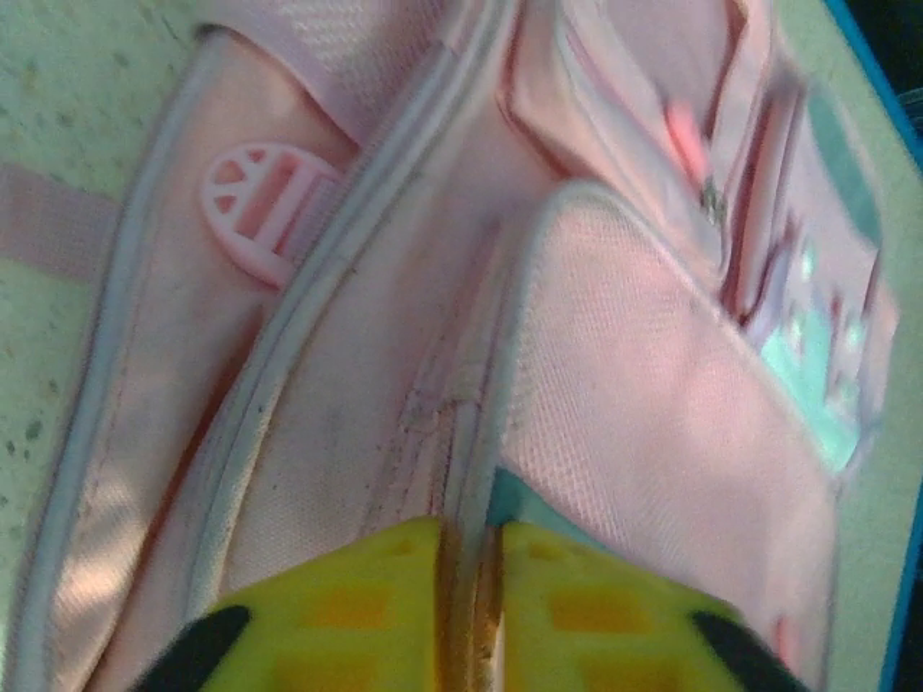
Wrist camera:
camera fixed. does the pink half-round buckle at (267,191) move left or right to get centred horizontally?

right

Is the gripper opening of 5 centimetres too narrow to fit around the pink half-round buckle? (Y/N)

N.

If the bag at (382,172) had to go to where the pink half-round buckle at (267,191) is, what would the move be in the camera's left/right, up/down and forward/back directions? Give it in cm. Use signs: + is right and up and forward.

(-3.3, -0.4, 0.3)

